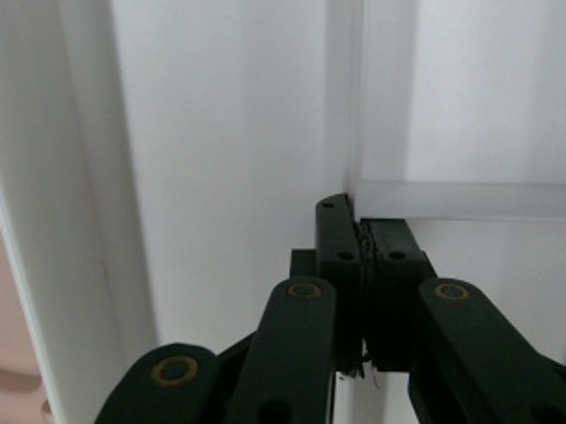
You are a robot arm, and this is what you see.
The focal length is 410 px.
Determine whether the thin divider wall at [523, 204] or the point at [163, 113] is closer to the camera.
the thin divider wall at [523, 204]
How far does the camera sit from the point at [195, 55]?
about 106 millimetres
Any idea how far the thin divider wall at [523, 204] is from the point at [195, 55]?
about 90 millimetres
Straight-line distance, the point at [424, 137] to the point at [213, 19]?
about 60 millimetres
Between the point at [284, 329] and the point at [424, 137], which is further from where the shot was taken?
the point at [424, 137]
distance the point at [240, 167] and the point at [284, 329]
about 61 millimetres
